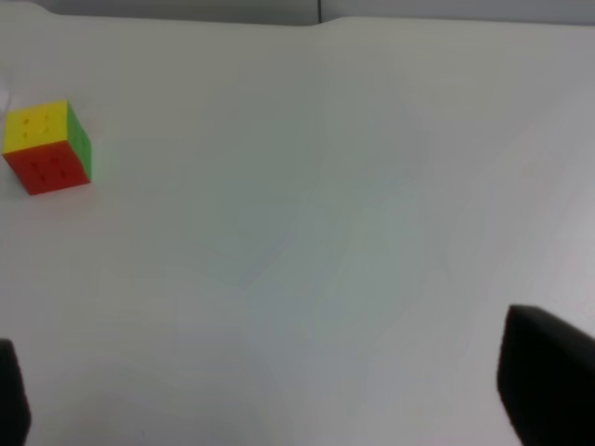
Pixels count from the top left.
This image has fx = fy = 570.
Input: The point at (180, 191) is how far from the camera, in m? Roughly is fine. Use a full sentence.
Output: The point at (180, 191) appears at a camera distance of 0.51 metres.
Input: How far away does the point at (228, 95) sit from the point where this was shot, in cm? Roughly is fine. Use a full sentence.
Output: Seen from the camera, the point at (228, 95) lies at a depth of 58 centimetres.
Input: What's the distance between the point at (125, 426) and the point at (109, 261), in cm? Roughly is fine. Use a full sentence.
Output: The distance of the point at (125, 426) from the point at (109, 261) is about 14 centimetres.
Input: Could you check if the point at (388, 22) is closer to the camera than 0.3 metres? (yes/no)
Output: no
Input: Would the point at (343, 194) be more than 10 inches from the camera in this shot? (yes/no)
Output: yes
